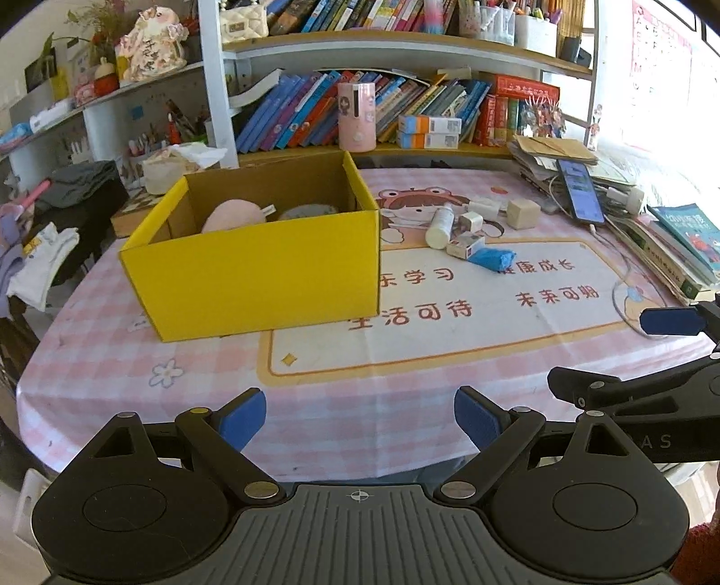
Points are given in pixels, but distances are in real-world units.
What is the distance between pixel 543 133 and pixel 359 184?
27.57 inches

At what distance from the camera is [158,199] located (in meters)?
0.526

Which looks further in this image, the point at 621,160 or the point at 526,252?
the point at 621,160

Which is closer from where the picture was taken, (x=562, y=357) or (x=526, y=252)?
(x=562, y=357)

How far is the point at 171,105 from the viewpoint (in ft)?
2.279

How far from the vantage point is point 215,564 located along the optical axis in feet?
0.126

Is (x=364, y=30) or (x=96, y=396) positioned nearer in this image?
(x=96, y=396)

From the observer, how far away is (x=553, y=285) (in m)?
0.381

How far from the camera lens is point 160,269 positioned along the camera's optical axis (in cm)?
26.2

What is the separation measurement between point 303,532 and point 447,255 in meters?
0.417

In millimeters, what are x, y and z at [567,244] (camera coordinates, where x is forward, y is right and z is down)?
(464, 333, -107)

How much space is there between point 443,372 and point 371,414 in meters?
0.073

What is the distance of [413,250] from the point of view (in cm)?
44.0

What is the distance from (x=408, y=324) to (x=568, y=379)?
19.9 centimetres

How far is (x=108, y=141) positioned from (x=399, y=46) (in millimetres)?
837

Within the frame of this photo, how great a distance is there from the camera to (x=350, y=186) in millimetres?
409

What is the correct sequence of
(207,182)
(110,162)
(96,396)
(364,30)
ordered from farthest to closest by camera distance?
(110,162), (364,30), (207,182), (96,396)

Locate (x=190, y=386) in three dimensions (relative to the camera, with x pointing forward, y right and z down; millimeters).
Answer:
(278, -159, 70)

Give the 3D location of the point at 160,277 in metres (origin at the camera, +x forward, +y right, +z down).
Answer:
(0.268, -0.185, -0.030)

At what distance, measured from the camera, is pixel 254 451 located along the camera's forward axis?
315 mm

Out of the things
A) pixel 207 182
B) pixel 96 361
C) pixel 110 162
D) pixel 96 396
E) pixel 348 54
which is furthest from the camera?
pixel 348 54

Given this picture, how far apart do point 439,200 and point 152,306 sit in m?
0.492

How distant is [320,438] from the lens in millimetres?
303
